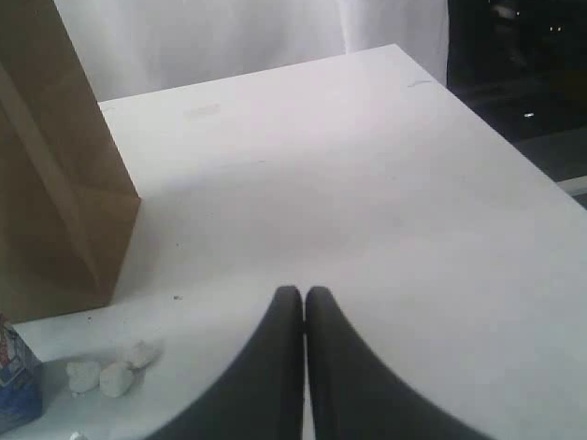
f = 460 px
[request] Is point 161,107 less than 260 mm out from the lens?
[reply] nope
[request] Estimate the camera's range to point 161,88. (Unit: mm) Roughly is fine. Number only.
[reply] 769
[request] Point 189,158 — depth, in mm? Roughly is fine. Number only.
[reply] 523
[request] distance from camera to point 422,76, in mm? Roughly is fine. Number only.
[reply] 601
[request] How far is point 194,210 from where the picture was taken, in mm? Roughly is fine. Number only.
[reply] 445
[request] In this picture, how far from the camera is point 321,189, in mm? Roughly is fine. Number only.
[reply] 440
